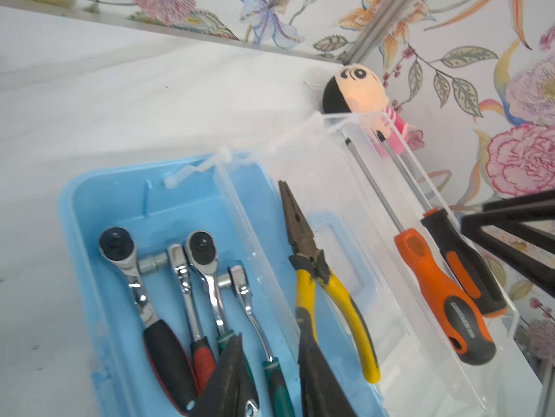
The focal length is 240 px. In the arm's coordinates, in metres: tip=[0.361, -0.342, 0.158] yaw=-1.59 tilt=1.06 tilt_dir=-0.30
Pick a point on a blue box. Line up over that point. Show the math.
Blue box: at (108, 195)
Going straight down, the gripper lands at: (197, 359)
Error right in the picture ≈ -0.087 m
Error up in the picture ≈ 0.100 m
Picture right, in the arm's axes = (cos(yaw), sin(yaw)) = (cos(-1.59), sin(-1.59)) = (-0.019, -1.000)
Picture up, in the arm's axes = (-sin(yaw), cos(yaw)) = (1.000, -0.019)
Move = error right · picture right + error up · picture up = -0.087 · (-0.019, -1.000) + 0.100 · (1.000, -0.019) = (0.102, 0.085) m
Goal = tip + move = (0.361, -0.342) + (0.102, 0.085) = (0.463, -0.257) m
Distance to move = √(0.102² + 0.085²) = 0.133 m
Lined up before moving (within 0.02 m)? 0.133 ≥ 0.02, so no
